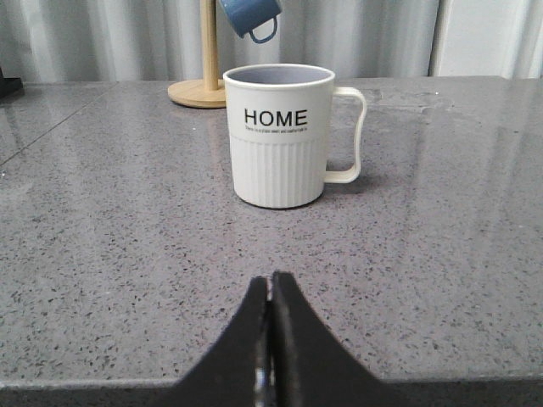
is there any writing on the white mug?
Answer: Yes, there's writing on the white mug.
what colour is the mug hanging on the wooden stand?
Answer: It's blue.
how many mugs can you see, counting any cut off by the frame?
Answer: Two mugs
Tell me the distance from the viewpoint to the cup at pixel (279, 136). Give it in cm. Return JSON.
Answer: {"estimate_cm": 29.4}
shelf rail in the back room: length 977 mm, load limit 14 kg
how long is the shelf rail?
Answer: 977 mm
